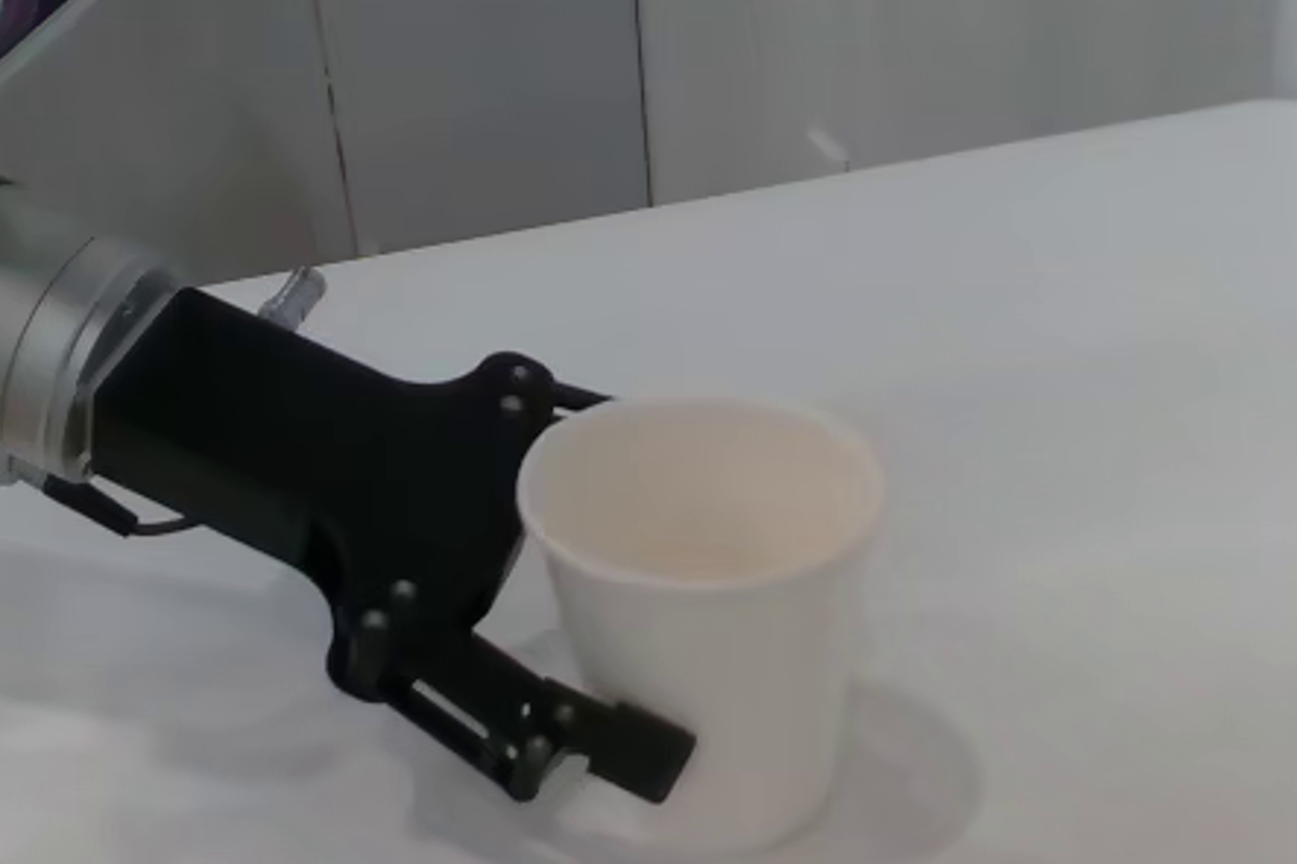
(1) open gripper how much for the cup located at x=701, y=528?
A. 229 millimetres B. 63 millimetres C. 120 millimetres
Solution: B
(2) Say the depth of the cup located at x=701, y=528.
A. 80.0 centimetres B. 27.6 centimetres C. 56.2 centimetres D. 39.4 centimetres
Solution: D
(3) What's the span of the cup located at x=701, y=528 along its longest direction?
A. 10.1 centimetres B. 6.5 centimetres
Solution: A
